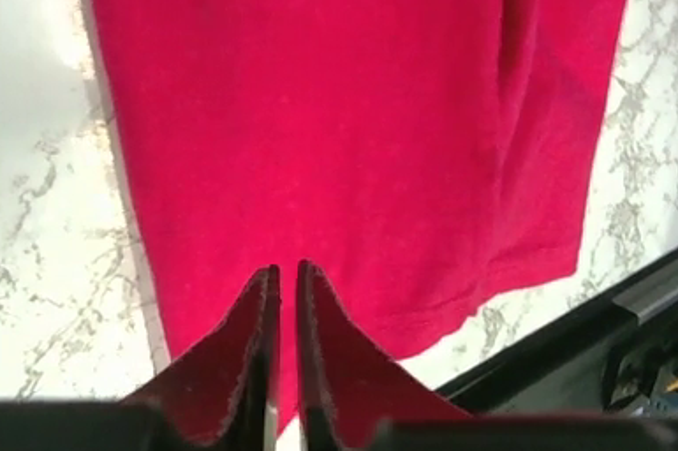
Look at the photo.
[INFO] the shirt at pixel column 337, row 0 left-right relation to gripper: Right
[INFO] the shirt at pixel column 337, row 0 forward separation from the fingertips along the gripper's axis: 8.9 centimetres
